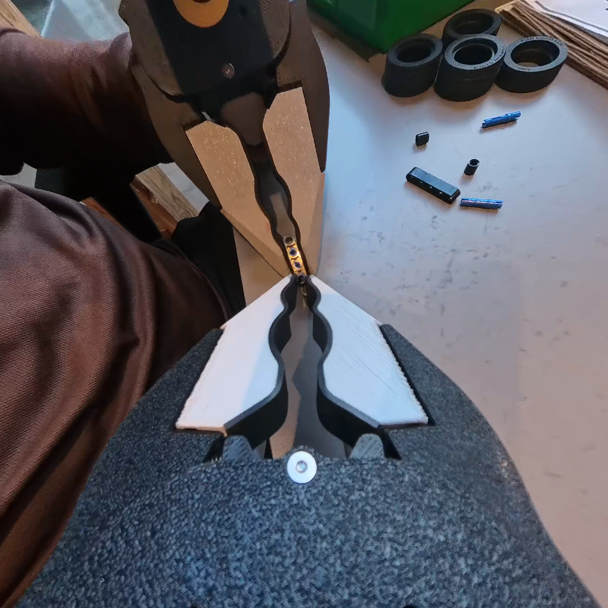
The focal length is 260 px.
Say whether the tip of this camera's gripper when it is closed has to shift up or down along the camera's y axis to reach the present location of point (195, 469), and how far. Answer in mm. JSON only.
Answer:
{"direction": "down", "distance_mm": 47}

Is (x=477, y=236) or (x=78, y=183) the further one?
(x=78, y=183)

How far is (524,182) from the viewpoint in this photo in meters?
0.17

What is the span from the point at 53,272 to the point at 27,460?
0.11 meters

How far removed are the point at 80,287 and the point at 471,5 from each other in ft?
1.39

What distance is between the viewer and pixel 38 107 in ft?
0.75

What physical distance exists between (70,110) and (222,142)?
0.710 feet

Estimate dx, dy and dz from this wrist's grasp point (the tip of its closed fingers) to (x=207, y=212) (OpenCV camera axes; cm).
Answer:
(-14.2, -12.1, 22.3)

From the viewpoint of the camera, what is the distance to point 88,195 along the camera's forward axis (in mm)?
331

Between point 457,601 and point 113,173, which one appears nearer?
point 457,601

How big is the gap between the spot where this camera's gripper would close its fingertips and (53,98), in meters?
0.29

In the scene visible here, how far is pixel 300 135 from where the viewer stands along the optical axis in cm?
13.6

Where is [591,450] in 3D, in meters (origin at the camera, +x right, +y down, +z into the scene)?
(0.136, 0.069, 0.121)

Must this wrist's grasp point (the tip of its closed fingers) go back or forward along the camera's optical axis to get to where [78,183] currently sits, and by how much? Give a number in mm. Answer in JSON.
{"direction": "forward", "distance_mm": 160}

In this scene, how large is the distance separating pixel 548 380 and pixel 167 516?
17.6 centimetres

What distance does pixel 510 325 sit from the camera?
0.479ft

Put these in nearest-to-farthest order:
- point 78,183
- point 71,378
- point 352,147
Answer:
point 71,378, point 352,147, point 78,183

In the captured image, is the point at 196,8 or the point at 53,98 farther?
the point at 53,98

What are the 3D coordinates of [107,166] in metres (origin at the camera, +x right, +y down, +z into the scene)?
(-0.230, -0.161, 0.298)

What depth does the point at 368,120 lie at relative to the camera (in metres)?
0.22

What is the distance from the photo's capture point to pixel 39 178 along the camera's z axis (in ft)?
1.04

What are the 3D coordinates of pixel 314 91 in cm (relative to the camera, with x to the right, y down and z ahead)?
(0.5, -10.8, 13.0)

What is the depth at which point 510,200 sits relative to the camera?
171 millimetres

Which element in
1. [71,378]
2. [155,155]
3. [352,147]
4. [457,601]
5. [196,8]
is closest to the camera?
[457,601]

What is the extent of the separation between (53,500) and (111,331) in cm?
9.1

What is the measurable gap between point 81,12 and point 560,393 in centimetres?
409.7

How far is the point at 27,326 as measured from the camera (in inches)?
5.69
